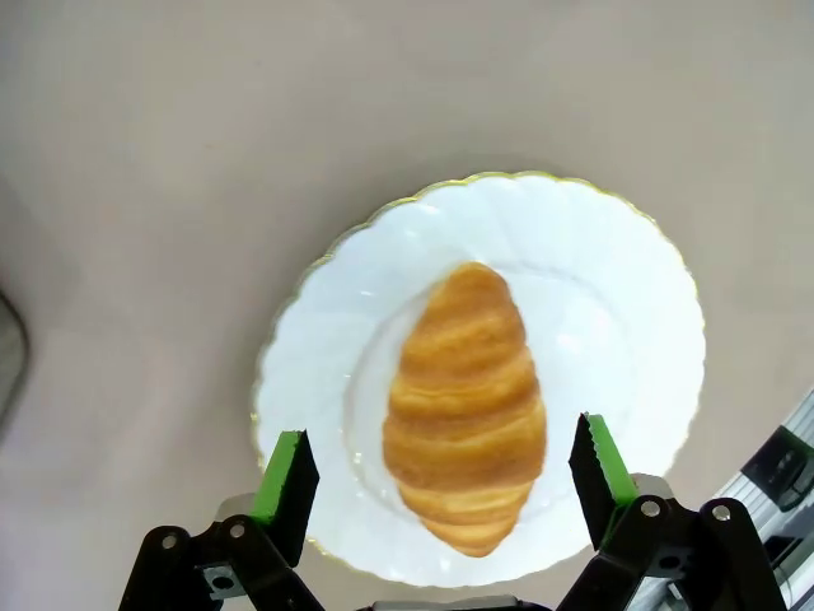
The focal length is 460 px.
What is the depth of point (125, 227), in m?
0.170
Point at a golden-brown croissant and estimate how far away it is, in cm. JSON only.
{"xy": [467, 405], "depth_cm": 16.8}
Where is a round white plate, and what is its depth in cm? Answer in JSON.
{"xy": [611, 307], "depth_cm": 19.6}
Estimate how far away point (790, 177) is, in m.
0.197
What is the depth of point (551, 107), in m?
0.176
